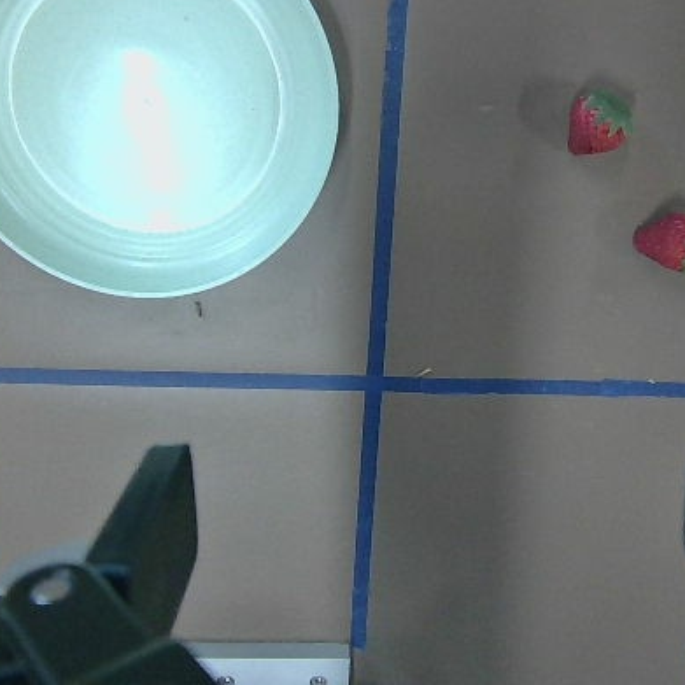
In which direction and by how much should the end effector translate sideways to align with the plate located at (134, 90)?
Around 5.6 inches to the left.
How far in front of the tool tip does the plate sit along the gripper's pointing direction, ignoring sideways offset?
10.7 inches.
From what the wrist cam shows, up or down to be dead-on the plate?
It has to go up to point at the plate.
